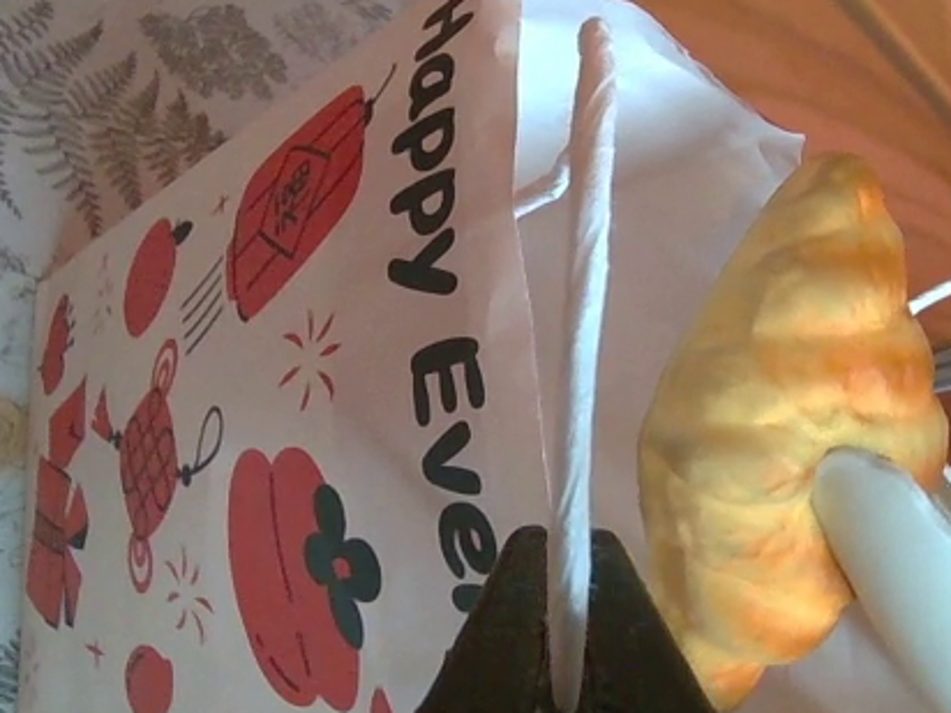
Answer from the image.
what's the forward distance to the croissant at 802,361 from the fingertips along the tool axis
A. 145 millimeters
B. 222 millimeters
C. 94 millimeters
C. 94 millimeters
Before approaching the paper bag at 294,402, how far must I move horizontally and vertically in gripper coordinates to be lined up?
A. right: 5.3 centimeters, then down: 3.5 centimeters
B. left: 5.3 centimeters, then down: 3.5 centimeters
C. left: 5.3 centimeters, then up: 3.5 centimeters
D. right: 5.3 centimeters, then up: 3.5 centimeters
B. left: 5.3 centimeters, then down: 3.5 centimeters
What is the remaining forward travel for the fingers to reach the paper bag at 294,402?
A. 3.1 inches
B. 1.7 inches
A. 3.1 inches
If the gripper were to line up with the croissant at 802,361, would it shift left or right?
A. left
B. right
B. right
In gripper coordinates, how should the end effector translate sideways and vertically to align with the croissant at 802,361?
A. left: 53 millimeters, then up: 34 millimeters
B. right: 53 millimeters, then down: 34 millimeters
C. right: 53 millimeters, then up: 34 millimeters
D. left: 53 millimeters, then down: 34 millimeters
B. right: 53 millimeters, then down: 34 millimeters
